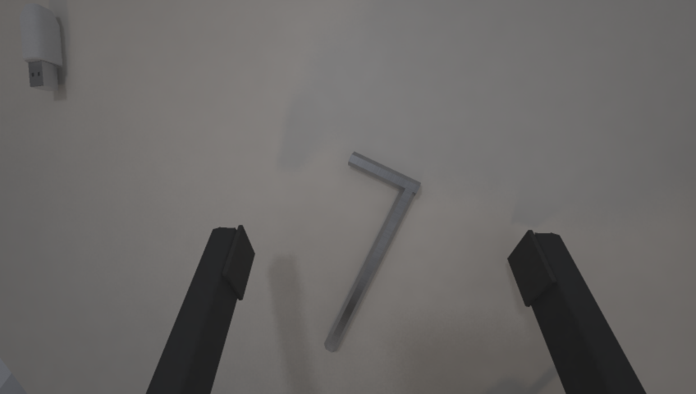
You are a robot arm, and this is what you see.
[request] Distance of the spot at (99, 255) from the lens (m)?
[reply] 0.154
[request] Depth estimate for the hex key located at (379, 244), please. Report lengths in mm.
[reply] 124
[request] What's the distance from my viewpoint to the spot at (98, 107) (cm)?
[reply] 15.1
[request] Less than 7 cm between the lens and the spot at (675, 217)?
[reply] no
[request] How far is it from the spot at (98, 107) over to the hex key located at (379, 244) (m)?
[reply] 0.155
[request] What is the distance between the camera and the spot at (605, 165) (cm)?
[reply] 11.4
